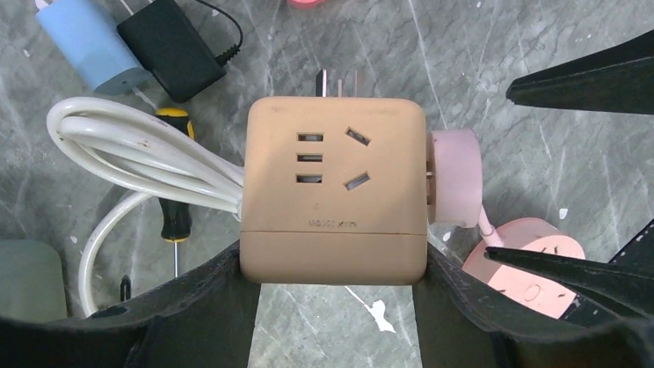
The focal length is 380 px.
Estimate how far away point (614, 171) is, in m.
0.322
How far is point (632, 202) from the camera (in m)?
0.333
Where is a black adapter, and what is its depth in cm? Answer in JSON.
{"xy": [157, 33], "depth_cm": 21.0}
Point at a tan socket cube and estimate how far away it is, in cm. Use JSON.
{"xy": [333, 207], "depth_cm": 11.1}
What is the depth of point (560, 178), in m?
0.312
